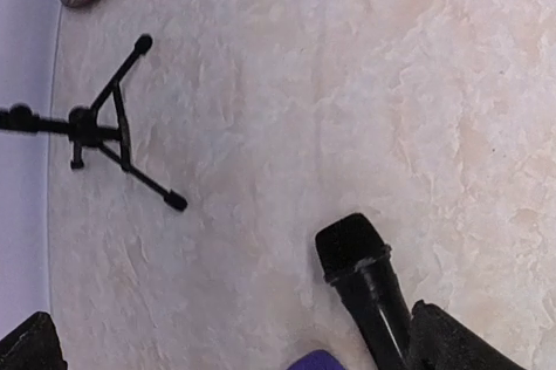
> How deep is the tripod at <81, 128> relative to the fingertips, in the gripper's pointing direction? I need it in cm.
Estimated 28.4 centimetres.
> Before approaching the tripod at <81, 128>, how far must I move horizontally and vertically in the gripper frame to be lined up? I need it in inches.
Move the gripper 5.6 inches to the left and 3.1 inches down.
